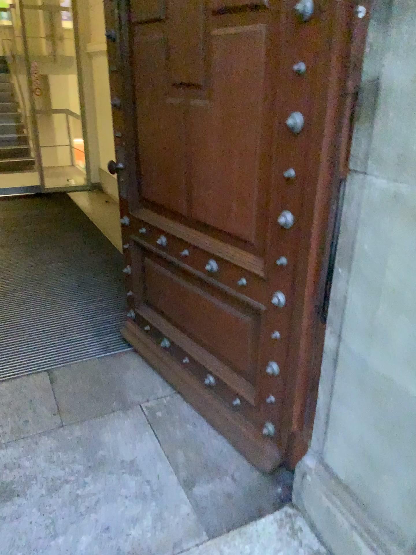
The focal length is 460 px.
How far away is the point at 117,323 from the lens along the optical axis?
3041 mm

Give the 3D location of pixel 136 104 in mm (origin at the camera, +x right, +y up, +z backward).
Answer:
(-336, 795, -2188)

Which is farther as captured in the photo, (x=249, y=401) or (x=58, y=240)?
(x=58, y=240)

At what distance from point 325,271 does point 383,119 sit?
20.4 inches

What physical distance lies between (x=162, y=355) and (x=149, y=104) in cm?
129

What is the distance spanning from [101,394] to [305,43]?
1.84 meters

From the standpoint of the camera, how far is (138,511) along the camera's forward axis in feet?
5.65

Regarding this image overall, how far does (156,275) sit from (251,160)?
3.36ft

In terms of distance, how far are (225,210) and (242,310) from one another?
0.41 m

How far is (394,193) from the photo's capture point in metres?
1.14

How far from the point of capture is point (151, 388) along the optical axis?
242 cm

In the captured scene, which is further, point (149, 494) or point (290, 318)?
point (149, 494)

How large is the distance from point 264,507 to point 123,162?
169 centimetres

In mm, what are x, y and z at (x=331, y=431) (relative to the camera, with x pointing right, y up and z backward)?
(418, -537, -1546)

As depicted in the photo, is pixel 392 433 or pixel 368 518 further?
pixel 368 518

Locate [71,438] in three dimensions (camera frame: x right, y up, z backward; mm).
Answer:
(-608, -746, -2062)

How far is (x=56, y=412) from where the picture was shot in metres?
2.22

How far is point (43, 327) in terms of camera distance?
2.98 metres

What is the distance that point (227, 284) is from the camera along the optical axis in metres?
1.90

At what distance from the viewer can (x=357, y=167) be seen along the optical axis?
1265mm

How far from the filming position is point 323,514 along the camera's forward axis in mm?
1573

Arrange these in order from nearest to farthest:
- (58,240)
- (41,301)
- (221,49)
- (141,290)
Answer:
1. (221,49)
2. (141,290)
3. (41,301)
4. (58,240)

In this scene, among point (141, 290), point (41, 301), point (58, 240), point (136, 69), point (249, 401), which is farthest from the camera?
point (58, 240)
